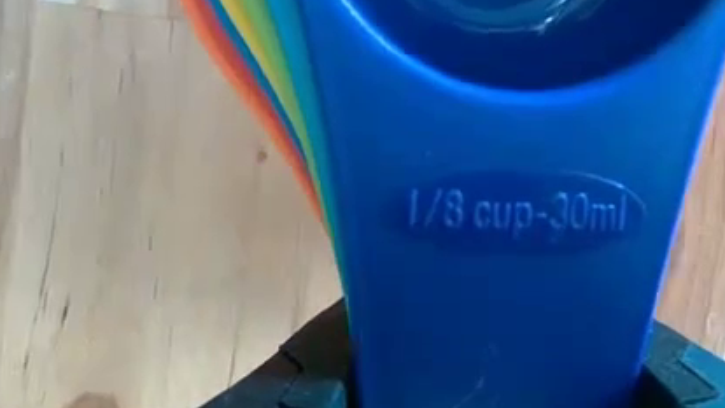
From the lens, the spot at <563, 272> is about 0.062 metres away.
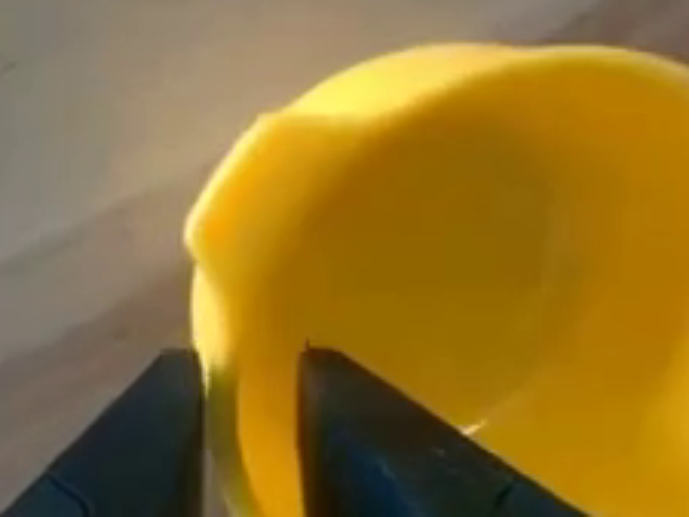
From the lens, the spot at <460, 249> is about 0.137 metres away.
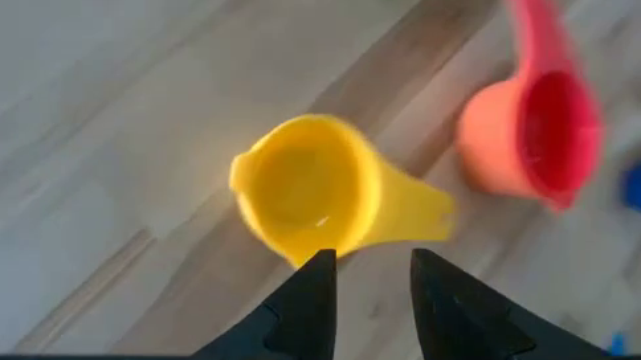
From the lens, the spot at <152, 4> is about 0.218 metres away.
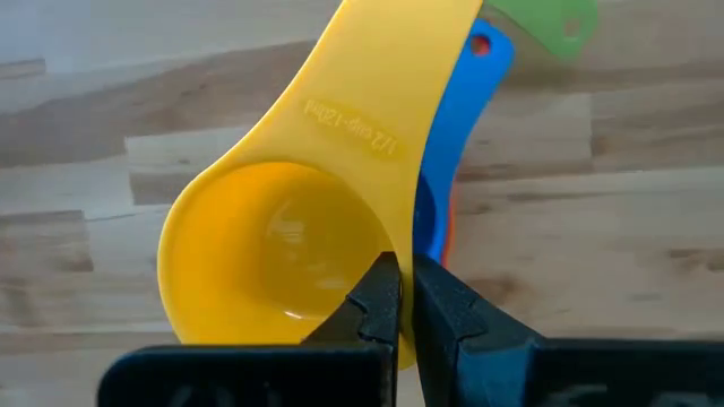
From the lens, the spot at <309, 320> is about 0.128 metres away.
